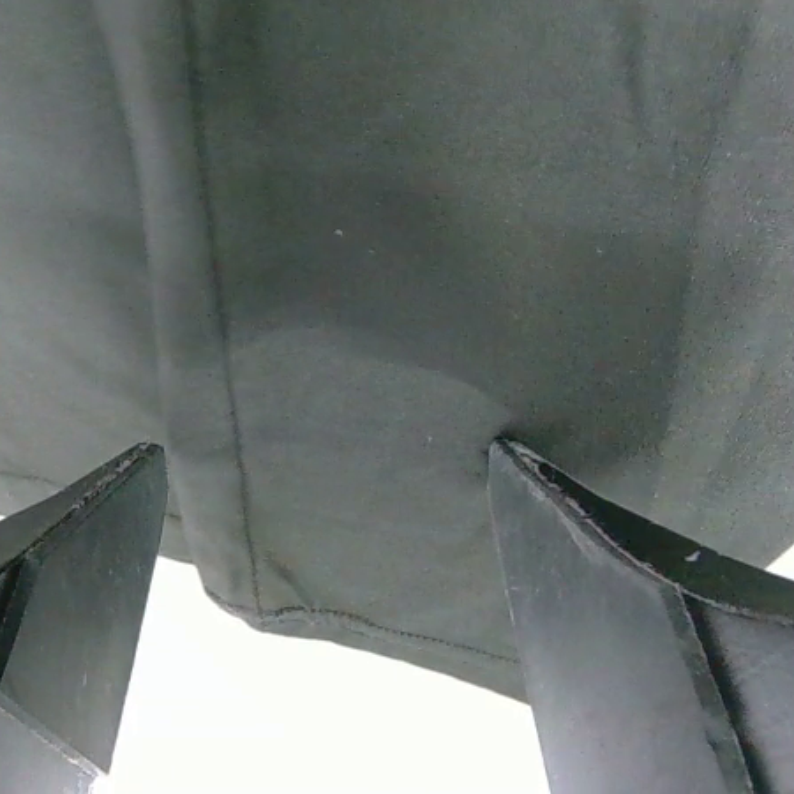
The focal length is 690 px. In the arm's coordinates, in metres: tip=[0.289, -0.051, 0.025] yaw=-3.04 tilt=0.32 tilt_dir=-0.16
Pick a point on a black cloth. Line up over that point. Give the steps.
Black cloth: at (314, 219)
Going straight down, the gripper lands at: (333, 442)
Error right in the picture: about -0.004 m
Error up in the picture: about 0.054 m
Picture right, in the arm's axes = (cos(yaw), sin(yaw)) = (cos(-3.04), sin(-3.04)) = (-0.995, -0.101)
Picture up, in the arm's axes = (-sin(yaw), cos(yaw)) = (0.101, -0.995)
Move = error right * picture right + error up * picture up = -0.004 * (-0.995, -0.101) + 0.054 * (0.101, -0.995) = (0.009, -0.053) m
Target = tip + move = (0.289, -0.051) + (0.009, -0.053) = (0.298, -0.104) m
Length of the move = sqrt(0.009^2 + (-0.053)^2) = 0.054 m
Lined up to begin with (within 0.02 m)? 0.054 >= 0.02, so no
